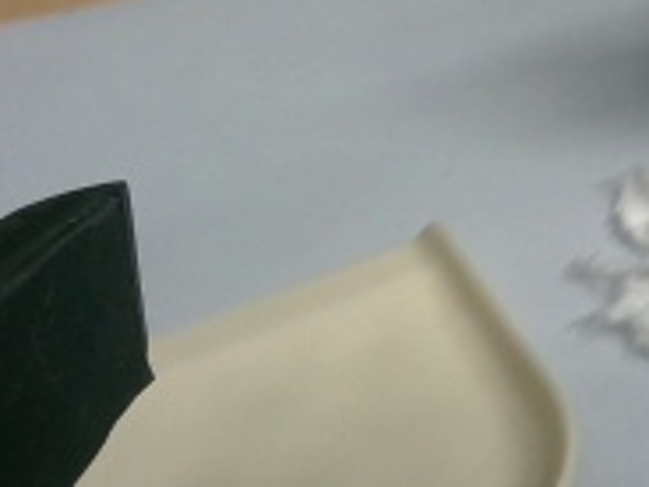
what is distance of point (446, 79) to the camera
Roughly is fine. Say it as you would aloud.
thirty-two centimetres

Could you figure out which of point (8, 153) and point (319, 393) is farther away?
point (8, 153)

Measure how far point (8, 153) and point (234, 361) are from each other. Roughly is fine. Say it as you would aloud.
thirteen centimetres

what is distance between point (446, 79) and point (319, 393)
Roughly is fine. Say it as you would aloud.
sixteen centimetres

